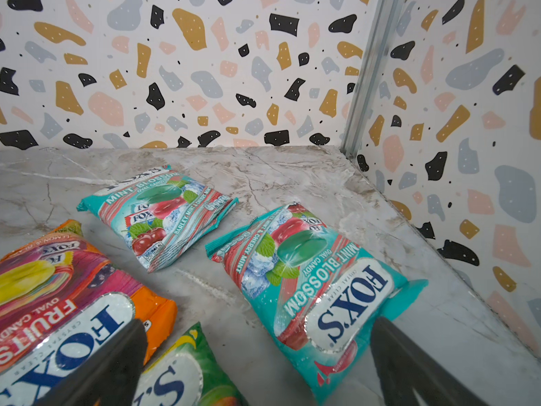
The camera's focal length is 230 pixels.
is it lined up with the bag located at (317, 289) within 4 cm or not
(Y/N)
Answer: N
Would a 10 cm advance of the TCP along its approach vector fall short of the bag located at (317, 289)? (Y/N)
Answer: N
need the TCP aimed at the green packet, camera frame up or down? Reply in plain English.
Answer: Per the wrist feed, pointing the jaws at the green packet needs a move down.
Need the left-right offset of the green packet wrt the fingertips. Report lengths in cm. Roughly is fine. Reply in plain English.
Answer: Relative to the jaws, the side-to-side position of the green packet is 4 cm left.
